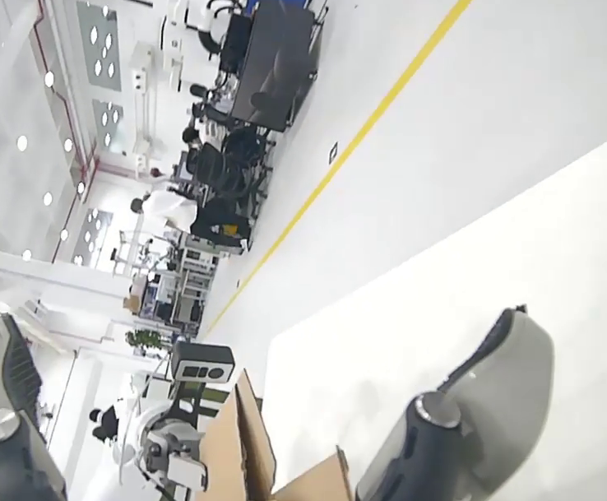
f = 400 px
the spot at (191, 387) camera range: 443 millimetres.
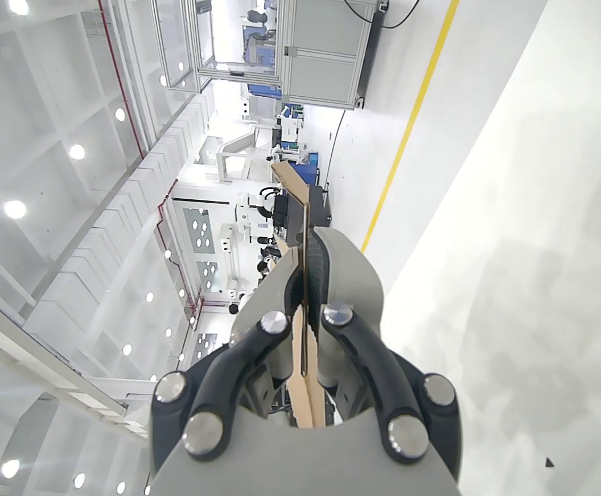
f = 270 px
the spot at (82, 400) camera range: 4101 millimetres.
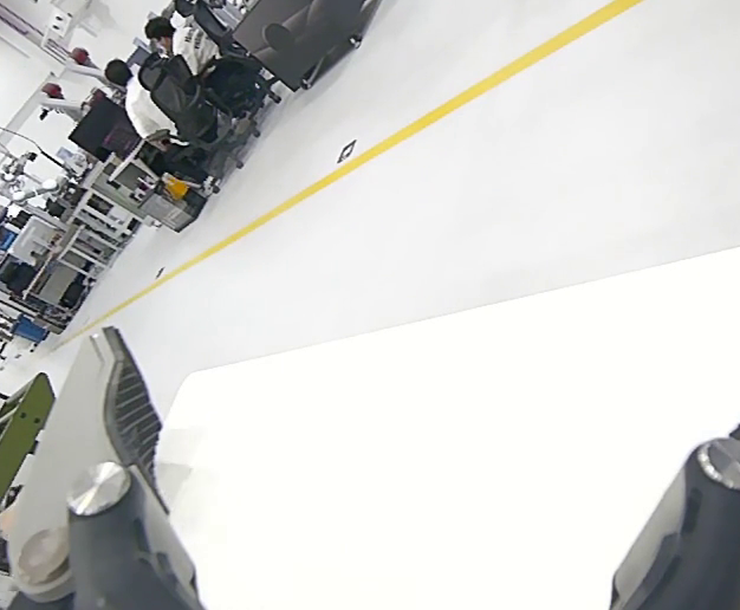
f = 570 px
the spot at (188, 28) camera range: 3434 millimetres.
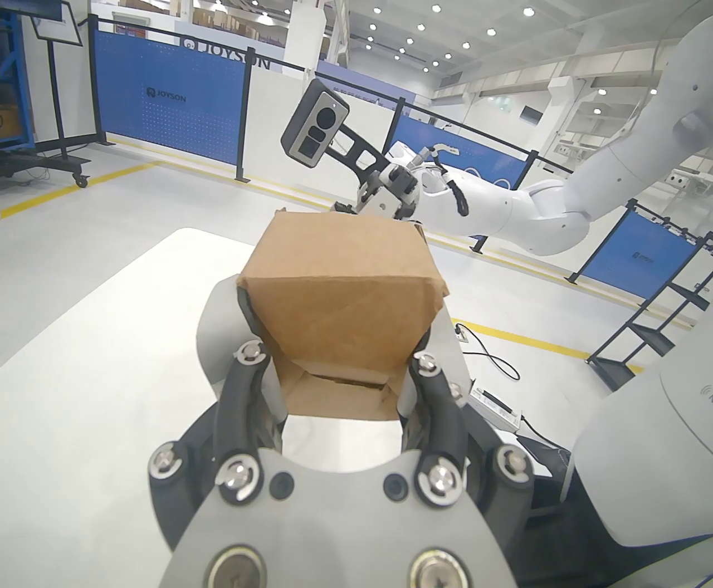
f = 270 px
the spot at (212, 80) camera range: 2327 millimetres.
